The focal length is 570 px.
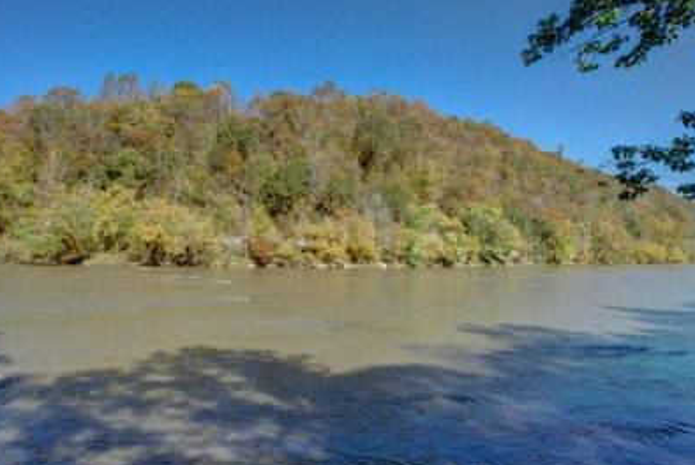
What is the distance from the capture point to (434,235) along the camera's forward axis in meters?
50.5

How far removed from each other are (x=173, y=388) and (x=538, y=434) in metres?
4.99

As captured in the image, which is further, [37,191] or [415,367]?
[37,191]

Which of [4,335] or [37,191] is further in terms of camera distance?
[37,191]

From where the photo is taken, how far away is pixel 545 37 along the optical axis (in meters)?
4.27

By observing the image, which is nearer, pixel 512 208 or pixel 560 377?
pixel 560 377

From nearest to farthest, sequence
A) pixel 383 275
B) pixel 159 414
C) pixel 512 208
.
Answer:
1. pixel 159 414
2. pixel 383 275
3. pixel 512 208

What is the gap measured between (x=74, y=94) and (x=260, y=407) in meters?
68.1

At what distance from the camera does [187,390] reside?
8098 mm

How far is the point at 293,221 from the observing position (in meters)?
49.4

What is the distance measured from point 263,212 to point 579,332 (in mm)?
36867

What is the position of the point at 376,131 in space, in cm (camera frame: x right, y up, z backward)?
(344, 1213, -6908)

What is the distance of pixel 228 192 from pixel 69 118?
62.0 feet

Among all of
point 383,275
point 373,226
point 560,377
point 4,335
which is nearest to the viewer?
point 560,377

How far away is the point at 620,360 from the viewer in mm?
11333

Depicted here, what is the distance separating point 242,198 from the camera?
163 feet

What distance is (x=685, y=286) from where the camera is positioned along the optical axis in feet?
113

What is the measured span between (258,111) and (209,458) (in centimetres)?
6832

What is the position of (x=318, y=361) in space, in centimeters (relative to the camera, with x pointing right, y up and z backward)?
(-53, -236, -1029)

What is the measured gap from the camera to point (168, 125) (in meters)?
59.2

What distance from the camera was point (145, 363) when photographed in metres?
9.72

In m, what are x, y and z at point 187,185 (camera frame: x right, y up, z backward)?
(-14.27, 4.14, -50.84)

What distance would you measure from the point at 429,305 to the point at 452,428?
13676mm
